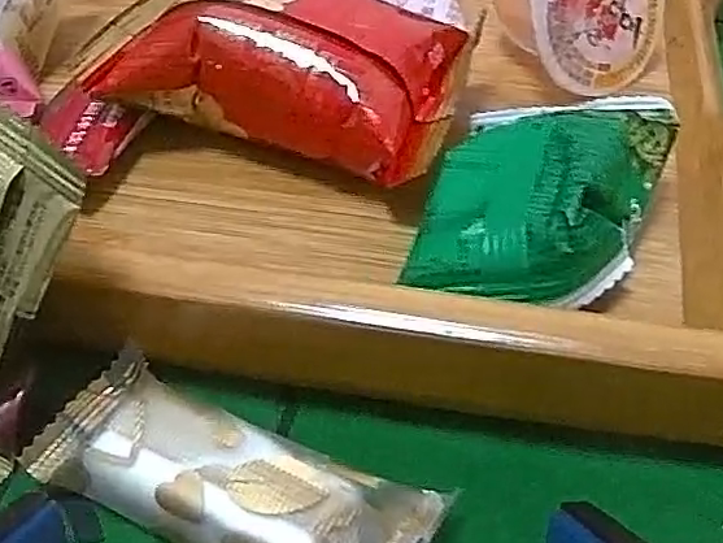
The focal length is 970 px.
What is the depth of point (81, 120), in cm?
23.0
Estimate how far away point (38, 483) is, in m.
0.18
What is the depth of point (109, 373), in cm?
18.3
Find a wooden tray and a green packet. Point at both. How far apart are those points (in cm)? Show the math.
Wooden tray: at (715, 296), depth ~ 18.5 cm
Green packet: at (535, 214), depth ~ 18.0 cm
Gap in the image plane ~ 4.3 cm
Depth gap = 18.5 - 18.0 = 0.5 cm
Total distance = sqrt(gap in the image plane**2 + depth gap**2) = sqrt(4.3**2 + 0.5**2) = 4.3 cm
